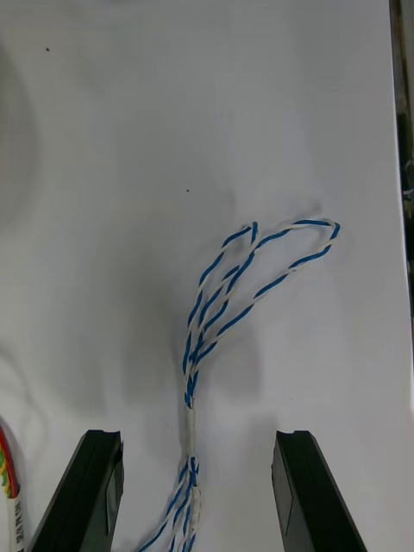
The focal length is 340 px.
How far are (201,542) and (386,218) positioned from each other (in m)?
0.140

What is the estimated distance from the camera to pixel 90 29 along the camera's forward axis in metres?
0.087

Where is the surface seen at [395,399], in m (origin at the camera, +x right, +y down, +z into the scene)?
(0.073, 0.046, 0.125)

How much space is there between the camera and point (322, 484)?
8.0 cm

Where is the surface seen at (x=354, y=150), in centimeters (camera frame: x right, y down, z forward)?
(4.6, -3.7, 10.0)

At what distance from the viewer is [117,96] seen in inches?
3.59

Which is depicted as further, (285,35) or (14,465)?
(14,465)

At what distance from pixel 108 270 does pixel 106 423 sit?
2.15 inches

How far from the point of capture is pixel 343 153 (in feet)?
0.327

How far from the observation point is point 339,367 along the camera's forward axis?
119 mm

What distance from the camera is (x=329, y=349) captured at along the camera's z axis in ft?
0.384

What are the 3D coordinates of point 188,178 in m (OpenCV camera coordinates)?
(-0.003, -0.028, 0.098)

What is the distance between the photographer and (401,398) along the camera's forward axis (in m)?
0.125

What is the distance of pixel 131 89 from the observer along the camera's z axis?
3.59 inches

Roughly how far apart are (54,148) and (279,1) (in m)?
0.072

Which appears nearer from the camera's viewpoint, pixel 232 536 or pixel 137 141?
pixel 137 141

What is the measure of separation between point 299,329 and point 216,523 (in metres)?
0.086

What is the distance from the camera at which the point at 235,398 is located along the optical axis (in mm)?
119

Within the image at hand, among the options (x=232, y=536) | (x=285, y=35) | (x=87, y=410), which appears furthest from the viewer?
(x=232, y=536)

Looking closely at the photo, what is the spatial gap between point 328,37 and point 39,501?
0.177 meters

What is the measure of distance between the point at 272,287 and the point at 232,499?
8.6 cm

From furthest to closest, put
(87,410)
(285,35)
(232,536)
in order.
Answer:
(232,536)
(87,410)
(285,35)
